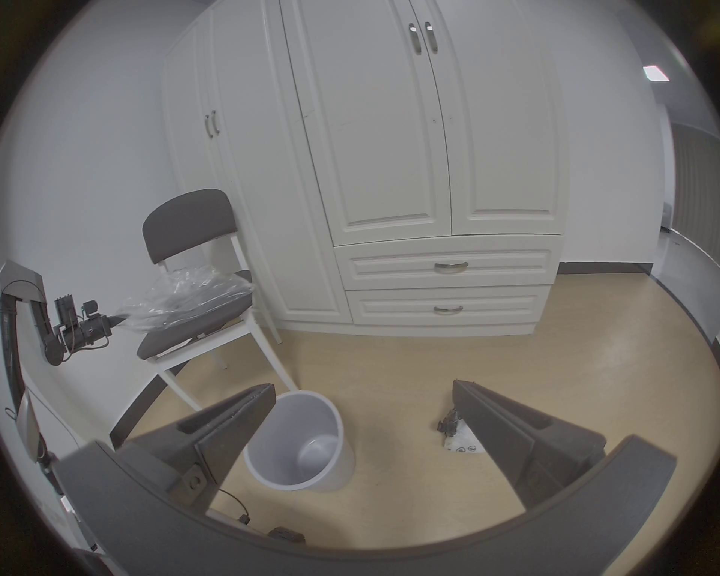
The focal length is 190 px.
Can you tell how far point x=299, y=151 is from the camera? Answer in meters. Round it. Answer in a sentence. In this image, the depth of point x=299, y=151 is roughly 0.53 meters.
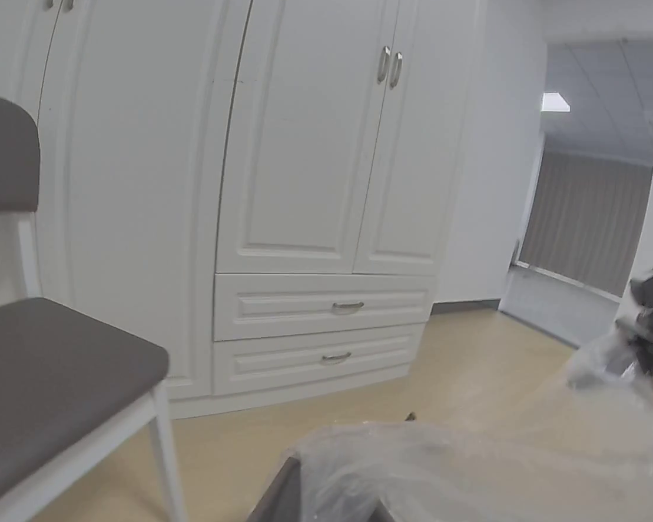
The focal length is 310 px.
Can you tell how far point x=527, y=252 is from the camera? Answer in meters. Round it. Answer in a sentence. In this image, the depth of point x=527, y=252 is roughly 6.00 meters.
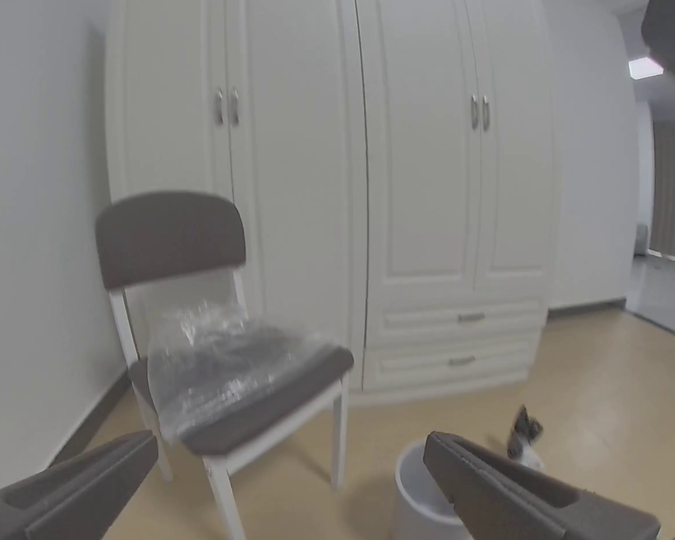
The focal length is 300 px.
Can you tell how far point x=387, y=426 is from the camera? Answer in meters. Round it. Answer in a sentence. In this image, the depth of point x=387, y=426 is roughly 0.97 meters.
